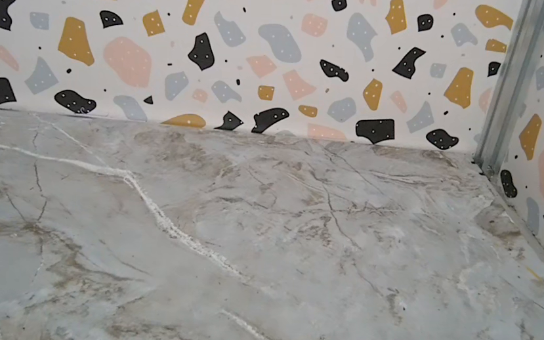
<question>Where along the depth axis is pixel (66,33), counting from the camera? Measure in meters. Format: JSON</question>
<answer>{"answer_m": 0.568}</answer>
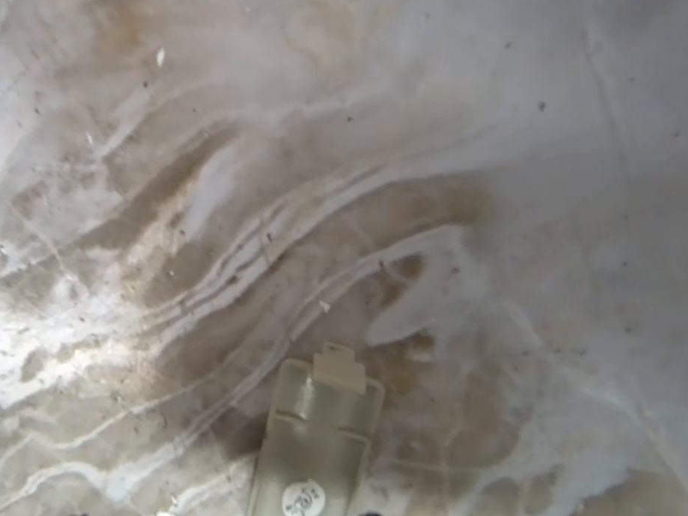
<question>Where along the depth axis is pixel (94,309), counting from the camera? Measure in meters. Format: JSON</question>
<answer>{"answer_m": 0.109}</answer>
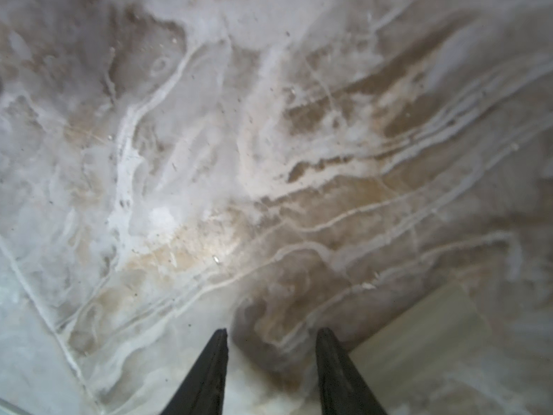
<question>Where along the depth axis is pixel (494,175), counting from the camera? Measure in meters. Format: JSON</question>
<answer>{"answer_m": 0.082}</answer>
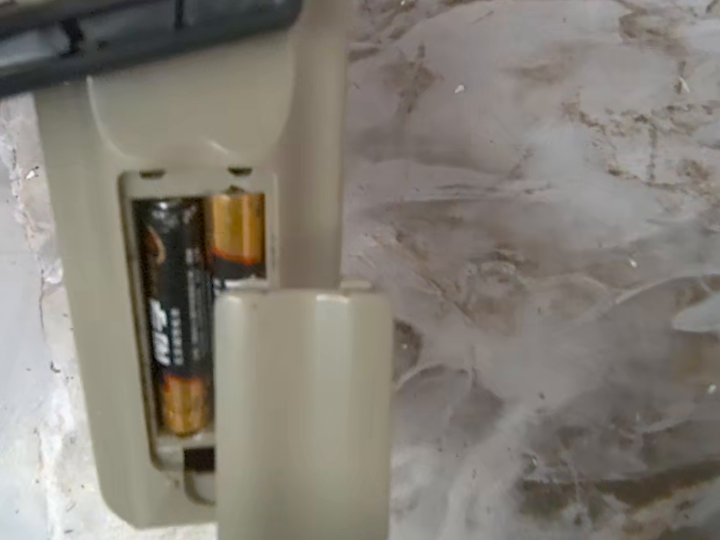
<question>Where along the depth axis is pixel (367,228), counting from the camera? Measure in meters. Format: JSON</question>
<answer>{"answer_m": 0.207}</answer>
